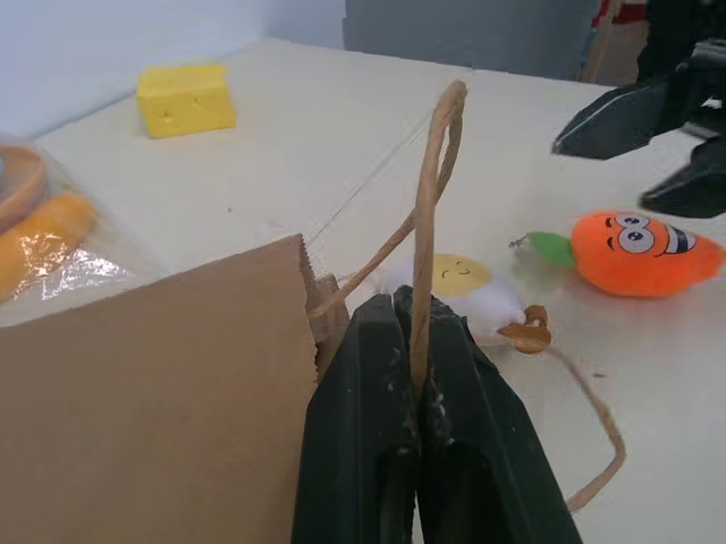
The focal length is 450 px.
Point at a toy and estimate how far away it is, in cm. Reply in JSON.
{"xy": [629, 254], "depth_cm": 28.1}
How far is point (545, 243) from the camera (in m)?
0.31
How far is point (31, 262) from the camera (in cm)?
31.0
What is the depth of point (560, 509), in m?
0.05
